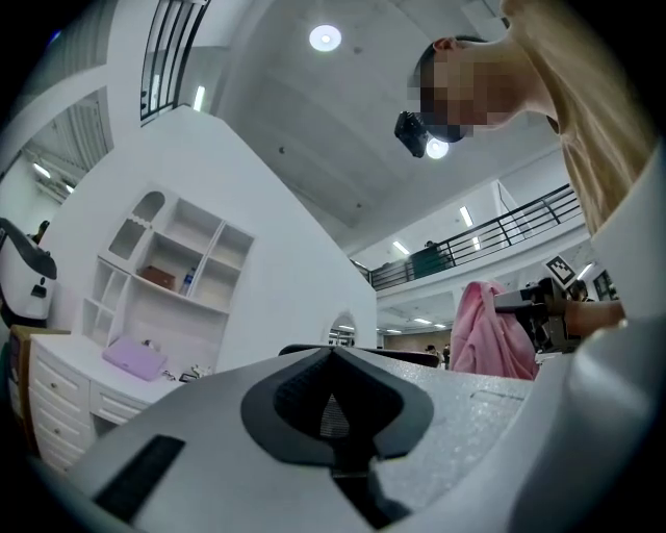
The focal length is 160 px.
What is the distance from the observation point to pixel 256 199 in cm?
168.7

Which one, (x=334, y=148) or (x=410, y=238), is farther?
(x=410, y=238)

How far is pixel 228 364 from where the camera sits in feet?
3.266

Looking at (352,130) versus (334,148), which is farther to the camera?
(334,148)

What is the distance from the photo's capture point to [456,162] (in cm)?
337.9

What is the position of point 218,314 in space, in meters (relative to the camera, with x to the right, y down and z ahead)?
(-0.909, 0.383, 1.058)

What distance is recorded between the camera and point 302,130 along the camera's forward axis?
11.821 ft

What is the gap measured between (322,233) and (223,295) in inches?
59.90

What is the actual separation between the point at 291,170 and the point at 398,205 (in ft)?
12.500

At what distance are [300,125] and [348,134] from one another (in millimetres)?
1376

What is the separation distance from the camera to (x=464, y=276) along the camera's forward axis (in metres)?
2.806

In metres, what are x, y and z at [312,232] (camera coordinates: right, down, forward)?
(-0.275, -0.473, 2.132)

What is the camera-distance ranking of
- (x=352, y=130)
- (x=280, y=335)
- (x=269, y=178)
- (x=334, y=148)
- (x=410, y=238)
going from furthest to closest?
(x=410, y=238)
(x=334, y=148)
(x=352, y=130)
(x=269, y=178)
(x=280, y=335)

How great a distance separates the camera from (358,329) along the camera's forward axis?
6.788 feet

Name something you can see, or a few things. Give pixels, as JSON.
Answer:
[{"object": "pink clothing", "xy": [487, 334]}]

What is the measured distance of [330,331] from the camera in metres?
1.809

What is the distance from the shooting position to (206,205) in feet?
4.142

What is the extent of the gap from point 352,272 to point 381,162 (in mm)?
4009
